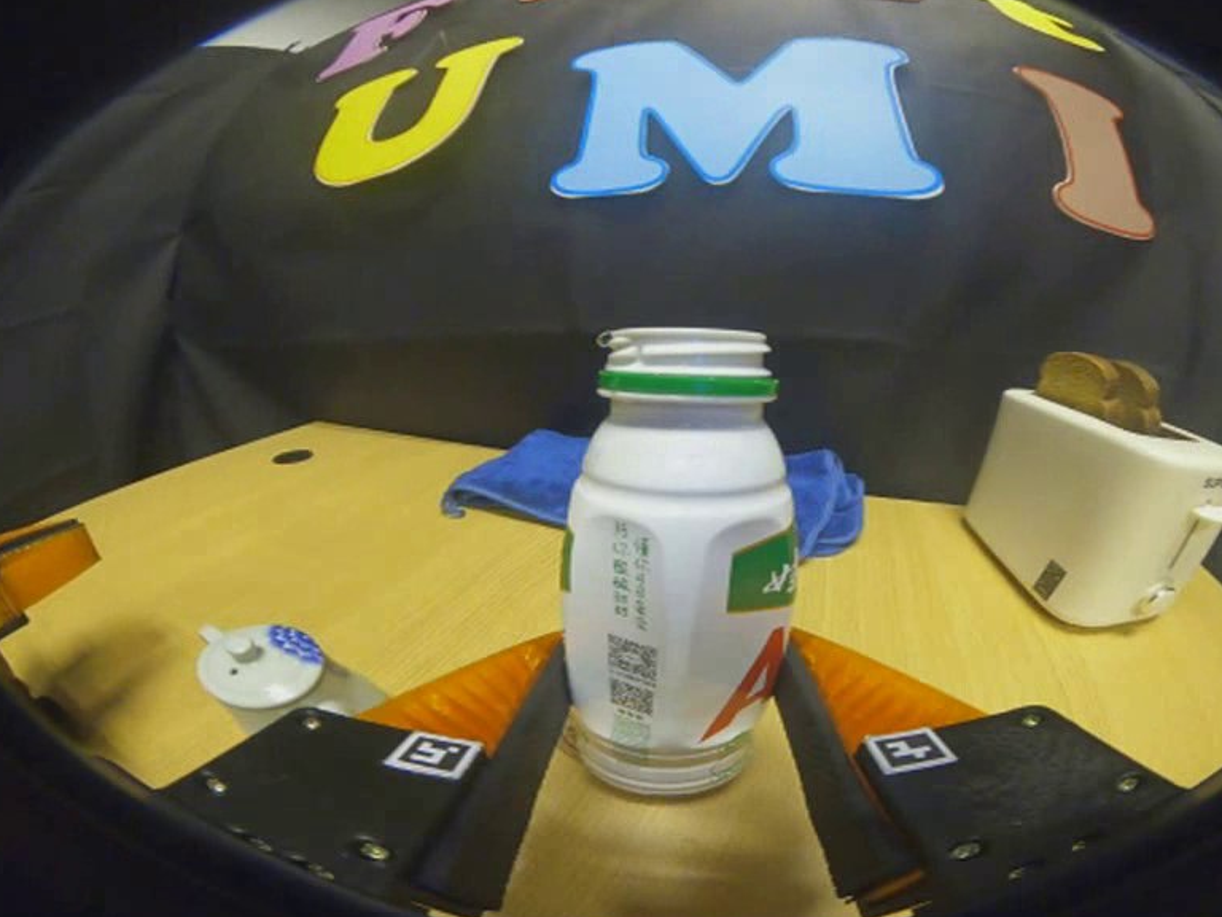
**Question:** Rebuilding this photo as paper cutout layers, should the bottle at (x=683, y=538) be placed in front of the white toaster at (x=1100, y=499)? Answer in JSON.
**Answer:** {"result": "yes"}

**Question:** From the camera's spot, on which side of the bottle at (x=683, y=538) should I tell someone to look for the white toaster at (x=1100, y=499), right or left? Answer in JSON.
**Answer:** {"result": "right"}

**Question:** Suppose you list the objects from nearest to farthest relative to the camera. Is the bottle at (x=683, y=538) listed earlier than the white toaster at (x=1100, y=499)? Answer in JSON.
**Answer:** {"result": "yes"}

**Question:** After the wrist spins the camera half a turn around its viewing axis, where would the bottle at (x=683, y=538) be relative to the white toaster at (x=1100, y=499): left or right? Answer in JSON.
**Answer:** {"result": "right"}

